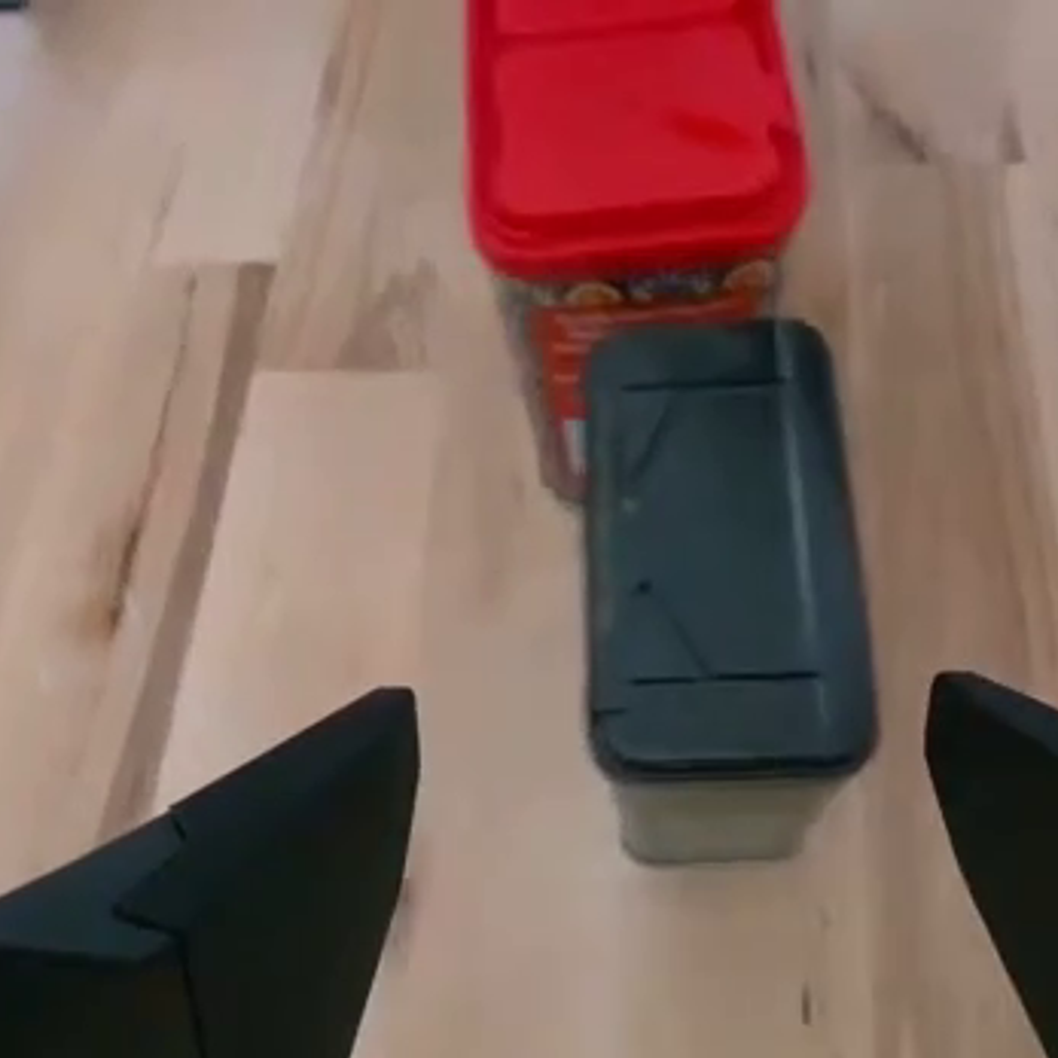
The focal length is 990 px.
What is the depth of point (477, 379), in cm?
22.1
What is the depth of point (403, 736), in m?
0.101
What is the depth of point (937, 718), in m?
0.105
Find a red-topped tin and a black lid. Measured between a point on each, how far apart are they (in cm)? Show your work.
Red-topped tin: pixel (635, 132), depth ≈ 13.7 cm
Black lid: pixel (724, 593), depth ≈ 10.9 cm
Offset across the image ≈ 6.4 cm
Depth offset = 13.7 - 10.9 = 2.8 cm
Distance = √(offset across the image² + depth offset²) = √(6.4² + 2.8²) = 7.0 cm
